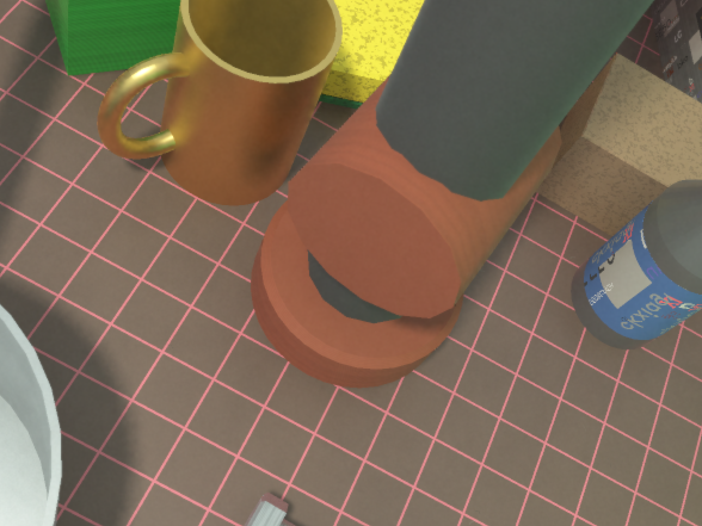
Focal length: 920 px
Say how far the mug at column 225, row 106 is from the bottle at column 677, row 255. [metres]
0.214 m.
Give me the range from the camera to the mug at column 225, row 106. [metres]
0.395 m.
Estimate the camera's range to the bottle at column 677, row 255. [metres]
0.417 m.
